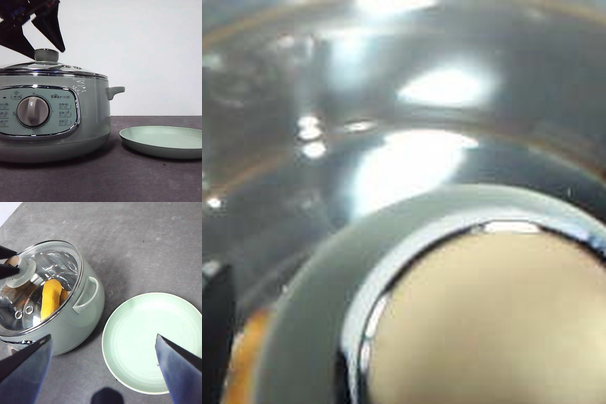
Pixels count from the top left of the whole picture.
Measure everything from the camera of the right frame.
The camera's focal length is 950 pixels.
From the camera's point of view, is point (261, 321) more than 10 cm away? yes
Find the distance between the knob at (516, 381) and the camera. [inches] 5 in
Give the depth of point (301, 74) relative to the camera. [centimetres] 23 cm
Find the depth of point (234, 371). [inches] 6 in
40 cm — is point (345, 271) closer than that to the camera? yes
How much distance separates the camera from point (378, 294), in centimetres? 13 cm
